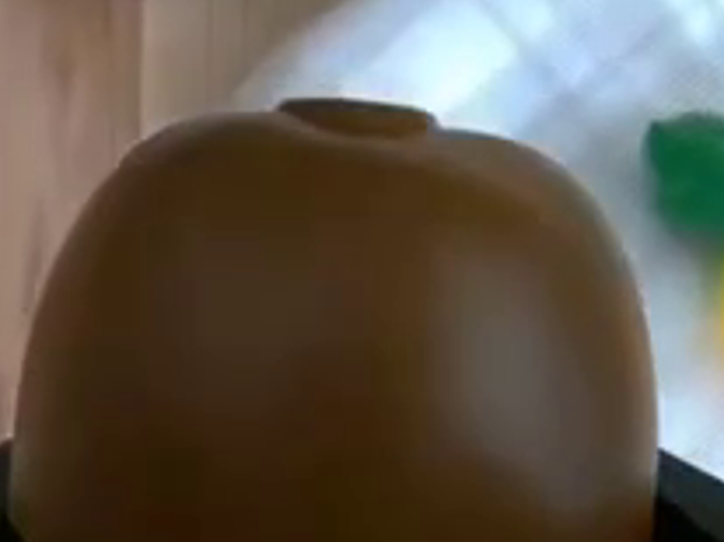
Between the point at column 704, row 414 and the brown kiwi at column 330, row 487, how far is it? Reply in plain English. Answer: I get 0.186 metres.
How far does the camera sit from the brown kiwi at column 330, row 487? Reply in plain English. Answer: Depth: 0.075 metres.
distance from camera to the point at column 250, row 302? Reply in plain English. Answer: I'd estimate 0.078 metres.
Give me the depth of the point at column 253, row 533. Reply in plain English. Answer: That's 0.075 metres.
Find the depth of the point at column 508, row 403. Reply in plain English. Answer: The camera is 0.078 metres from the point at column 508, row 403.
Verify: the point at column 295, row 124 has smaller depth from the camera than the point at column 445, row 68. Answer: yes
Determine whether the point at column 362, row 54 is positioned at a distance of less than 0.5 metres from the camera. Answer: yes
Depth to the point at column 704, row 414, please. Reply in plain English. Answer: The camera is 0.246 metres from the point at column 704, row 414.
